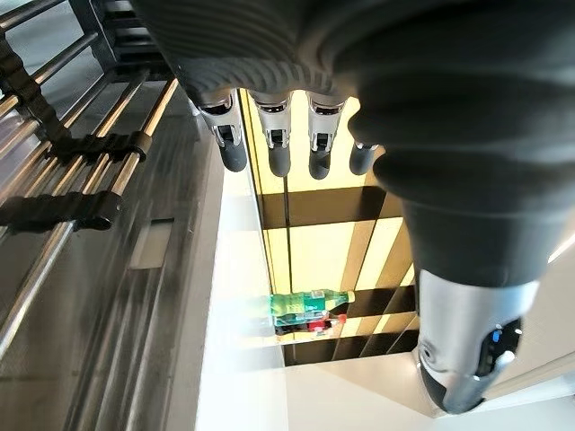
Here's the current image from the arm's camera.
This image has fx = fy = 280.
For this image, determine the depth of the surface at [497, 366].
0.084 meters.
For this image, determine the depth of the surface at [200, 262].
0.312 meters.
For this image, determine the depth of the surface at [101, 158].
0.287 meters.
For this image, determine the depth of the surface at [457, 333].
0.083 meters.
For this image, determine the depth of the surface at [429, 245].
0.073 meters.
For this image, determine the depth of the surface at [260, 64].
0.076 meters.
